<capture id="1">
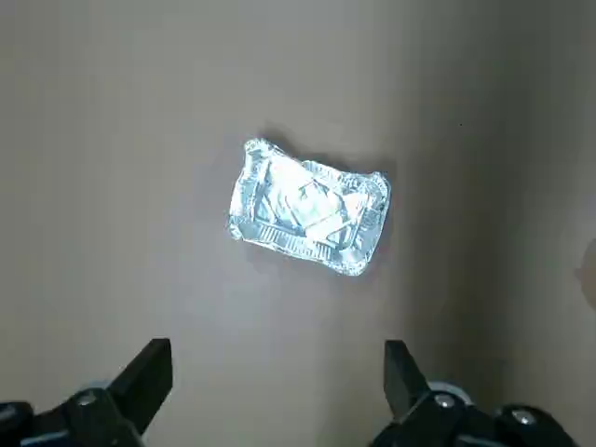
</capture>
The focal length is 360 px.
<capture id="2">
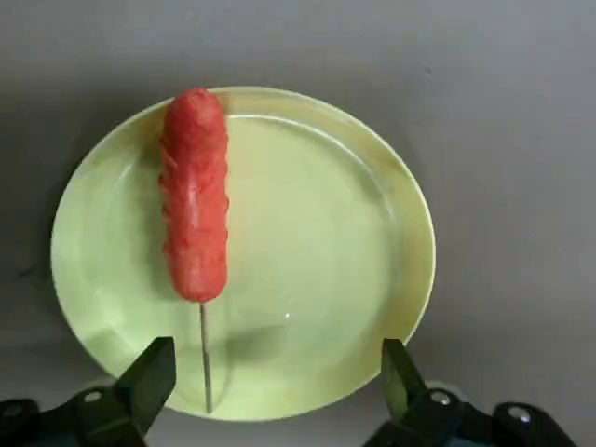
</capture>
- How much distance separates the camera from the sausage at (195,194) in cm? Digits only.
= 13.6
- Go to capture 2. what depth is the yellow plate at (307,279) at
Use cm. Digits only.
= 19.6
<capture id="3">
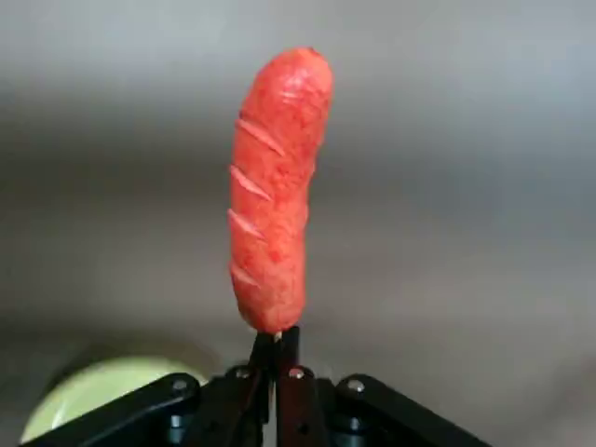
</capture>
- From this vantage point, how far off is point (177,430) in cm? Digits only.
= 7.7
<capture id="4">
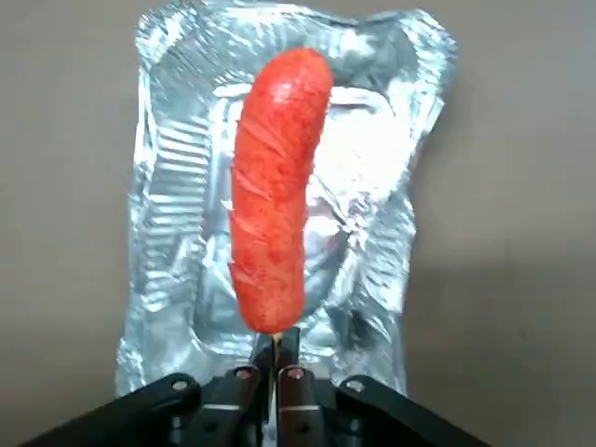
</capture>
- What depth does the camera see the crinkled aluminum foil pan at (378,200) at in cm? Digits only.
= 18.6
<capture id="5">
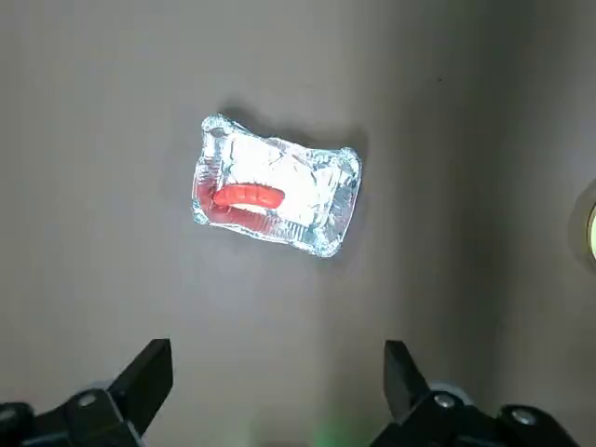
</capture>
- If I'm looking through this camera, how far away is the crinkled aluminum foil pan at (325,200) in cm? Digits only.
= 51.9
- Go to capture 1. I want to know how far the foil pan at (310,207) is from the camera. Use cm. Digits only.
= 56.3
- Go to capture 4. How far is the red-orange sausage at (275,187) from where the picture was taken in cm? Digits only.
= 10.2
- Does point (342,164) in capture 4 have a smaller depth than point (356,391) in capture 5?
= yes
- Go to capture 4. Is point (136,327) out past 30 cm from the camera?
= no
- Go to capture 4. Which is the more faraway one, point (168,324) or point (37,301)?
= point (37,301)
